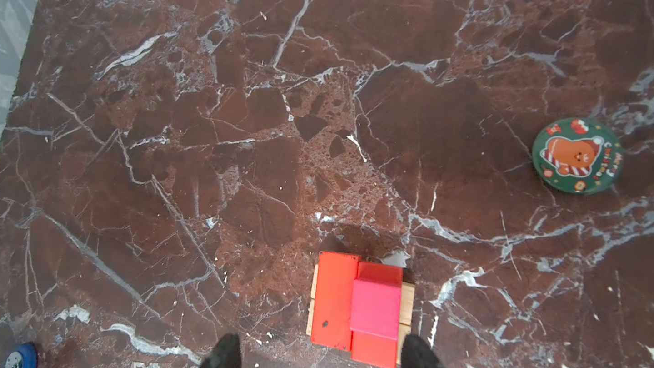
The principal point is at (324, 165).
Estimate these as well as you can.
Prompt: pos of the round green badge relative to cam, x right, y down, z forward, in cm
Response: [17.4, -1.3, 20.4]

